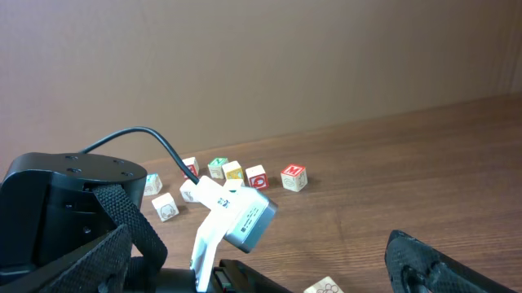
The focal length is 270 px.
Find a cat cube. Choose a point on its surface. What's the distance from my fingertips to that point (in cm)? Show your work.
Where the fingertips would meet: pixel (257, 242), depth ≈ 9.5 cm
Cat cube: pixel (294, 178), depth ≈ 41.9 cm
Forward = object depth - fingertip depth = 41.9 - 9.5 = 32.4 cm
Right of the fingertips ≈ 5.8 cm
Down from the fingertips ≈ 1.7 cm
Total distance = √(forward² + right² + down²) = √(32.4² + 5.8² + 1.7²) = 33.0 cm
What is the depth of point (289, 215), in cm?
38.3
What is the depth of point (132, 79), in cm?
58.8
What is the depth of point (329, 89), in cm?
59.0
